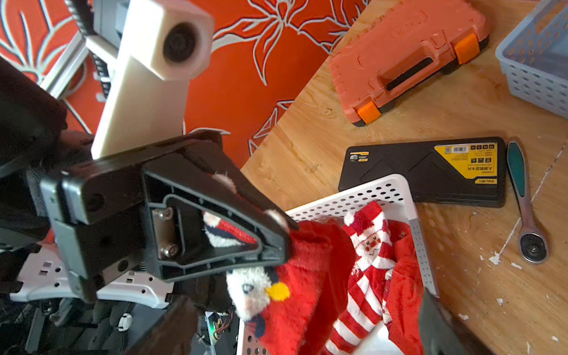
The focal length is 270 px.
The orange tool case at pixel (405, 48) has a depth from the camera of 18.4 in.
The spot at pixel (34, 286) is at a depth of 15.2 in.
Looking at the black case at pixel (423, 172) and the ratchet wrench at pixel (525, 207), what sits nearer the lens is the ratchet wrench.
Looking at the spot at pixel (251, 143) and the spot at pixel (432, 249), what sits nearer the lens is the spot at pixel (432, 249).
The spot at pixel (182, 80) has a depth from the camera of 5.8 in.
